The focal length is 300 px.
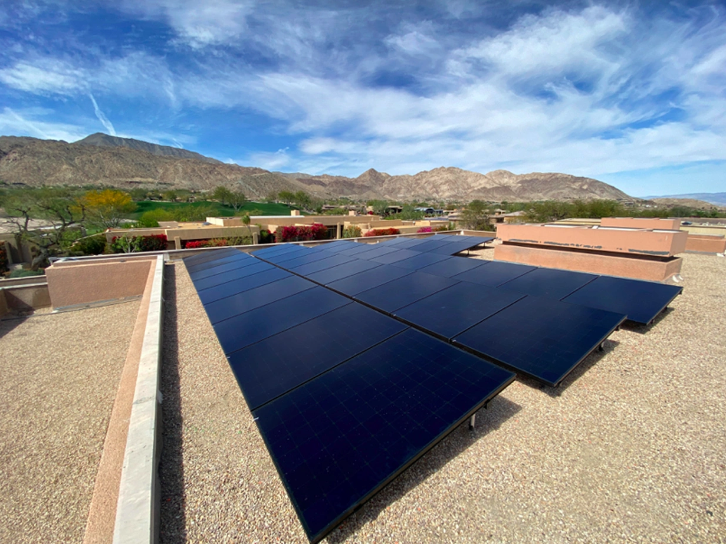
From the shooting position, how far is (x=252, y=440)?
14.0ft

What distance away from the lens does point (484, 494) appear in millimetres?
3293

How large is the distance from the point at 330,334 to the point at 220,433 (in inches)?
84.0

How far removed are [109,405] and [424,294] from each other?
780 cm

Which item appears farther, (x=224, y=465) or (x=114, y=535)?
(x=224, y=465)

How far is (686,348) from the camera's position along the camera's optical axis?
6.18m

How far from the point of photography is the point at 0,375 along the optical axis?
27.6 feet

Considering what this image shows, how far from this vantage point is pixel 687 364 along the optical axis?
18.4 ft

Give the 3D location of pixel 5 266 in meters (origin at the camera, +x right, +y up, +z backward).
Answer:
(-32.56, 0.47, -27.32)

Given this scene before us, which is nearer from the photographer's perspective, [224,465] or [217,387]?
[224,465]

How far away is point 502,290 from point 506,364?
2785mm

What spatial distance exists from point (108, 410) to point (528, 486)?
8533mm

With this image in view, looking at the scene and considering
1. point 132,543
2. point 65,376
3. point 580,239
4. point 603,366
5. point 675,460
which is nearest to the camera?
point 132,543

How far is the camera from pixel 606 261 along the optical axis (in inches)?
441

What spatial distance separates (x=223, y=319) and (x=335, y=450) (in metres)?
4.32

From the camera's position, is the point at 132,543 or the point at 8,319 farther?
the point at 8,319

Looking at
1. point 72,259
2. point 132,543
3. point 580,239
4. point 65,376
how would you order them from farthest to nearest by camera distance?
1. point 72,259
2. point 580,239
3. point 65,376
4. point 132,543

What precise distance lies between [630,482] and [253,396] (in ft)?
14.5

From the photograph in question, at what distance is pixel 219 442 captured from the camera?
4270mm

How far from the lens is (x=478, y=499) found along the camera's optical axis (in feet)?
10.6

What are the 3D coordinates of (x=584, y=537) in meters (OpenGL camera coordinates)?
(2.08, -2.50, -2.82)

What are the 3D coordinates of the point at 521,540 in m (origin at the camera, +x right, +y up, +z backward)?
(1.49, -2.53, -2.82)

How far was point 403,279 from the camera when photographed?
7.91 meters
